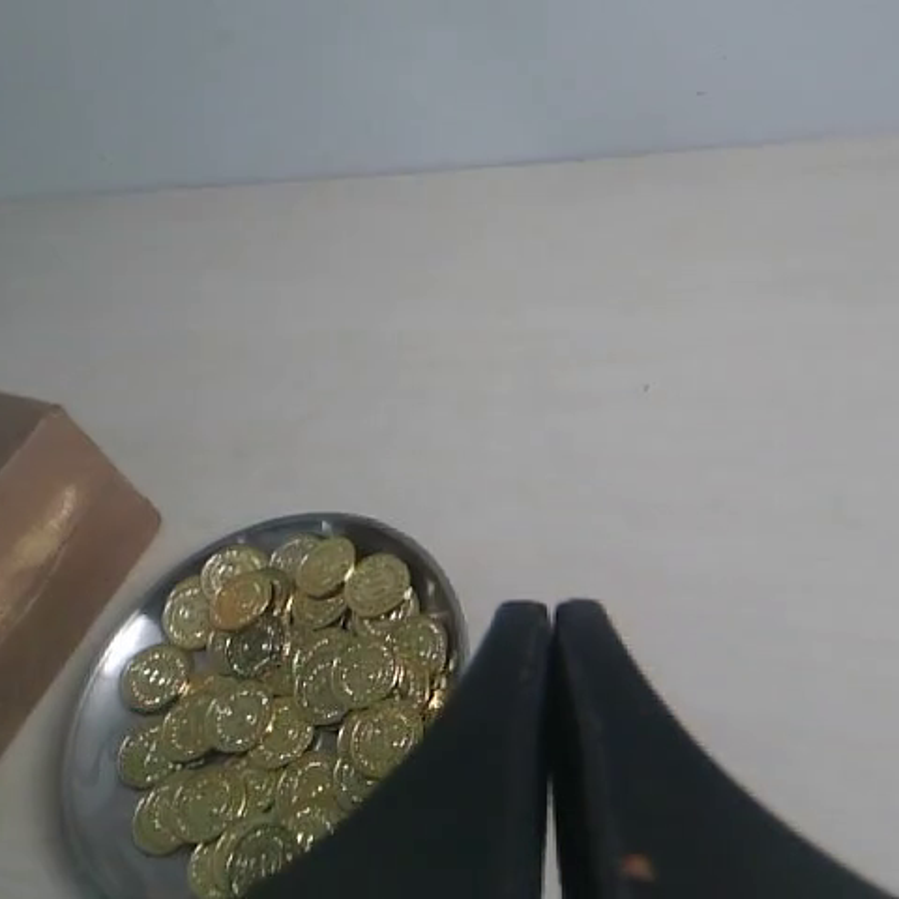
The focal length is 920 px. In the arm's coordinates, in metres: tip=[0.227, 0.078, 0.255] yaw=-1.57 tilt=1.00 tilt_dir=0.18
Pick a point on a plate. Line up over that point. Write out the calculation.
Plate: at (92, 695)
Where the gripper would land: below the image
Error right in the image ≈ -0.299 m
Error up in the image ≈ 0.110 m
Image right, in the arm's axes = (cos(yaw), sin(yaw)) = (cos(-1.57), sin(-1.57)) = (0.001, -1.000)
Image up, in the arm's axes = (-sin(yaw), cos(yaw)) = (1.000, 0.001)
Move = error right × image right + error up × image up = -0.299 × (0.001, -1.000) + 0.110 × (1.000, 0.001) = (0.110, 0.299) m
Goal = tip + move = (0.227, 0.078) + (0.110, 0.299) = (0.337, 0.377) m
Length of the move = √(0.110² + 0.299²) = 0.319 m
Lined up before moving (within 0.02 m)? 0.319 ≥ 0.02, so no
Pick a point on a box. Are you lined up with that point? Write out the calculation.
Box: at (25, 564)
Where the gripper would land: below the image
Error right in the image ≈ -0.323 m
Error up in the image ≈ 0.163 m
Image right, in the arm's axes = (cos(yaw), sin(yaw)) = (cos(-1.57), sin(-1.57)) = (0.001, -1.000)
Image up, in the arm's axes = (-sin(yaw), cos(yaw)) = (1.000, 0.001)
Move = error right × image right + error up × image up = -0.323 × (0.001, -1.000) + 0.163 × (1.000, 0.001) = (0.163, 0.323) m
Goal = tip + move = (0.227, 0.078) + (0.163, 0.323) = (0.390, 0.401) m
Length of the move = √(0.163² + 0.323²) = 0.362 m
Lined up (within 0.02 m)? 0.362 ≥ 0.02, so no
